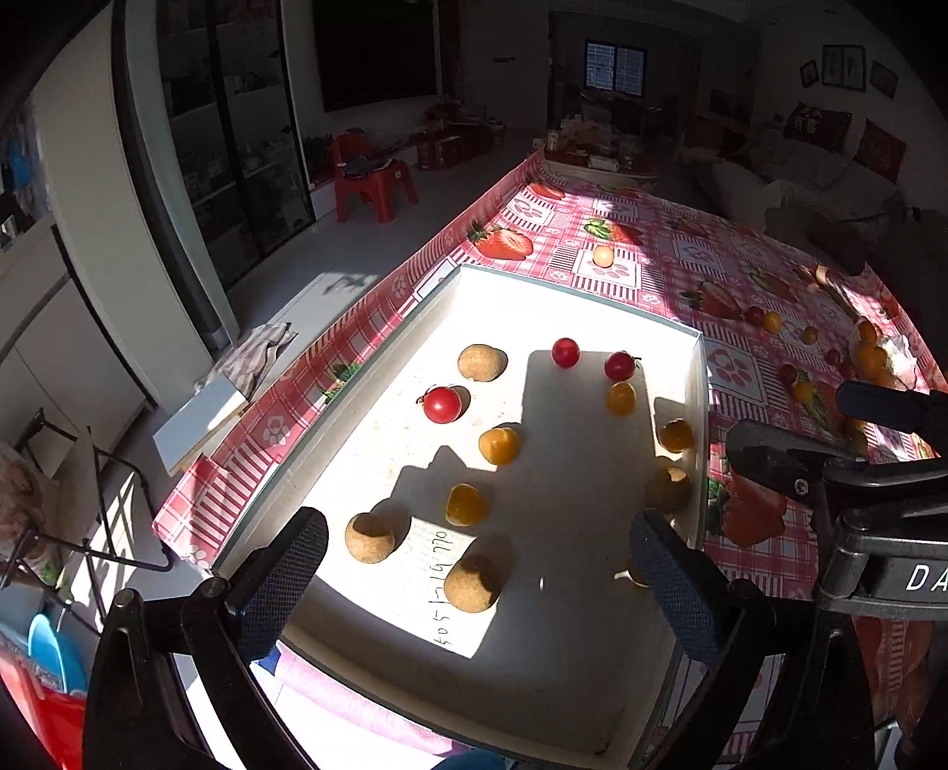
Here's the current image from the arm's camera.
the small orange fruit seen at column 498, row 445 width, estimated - 2.2cm.
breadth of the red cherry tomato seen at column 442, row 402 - 2.3cm.
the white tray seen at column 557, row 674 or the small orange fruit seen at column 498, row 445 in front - The white tray.
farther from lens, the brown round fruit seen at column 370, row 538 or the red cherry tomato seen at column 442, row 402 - The red cherry tomato.
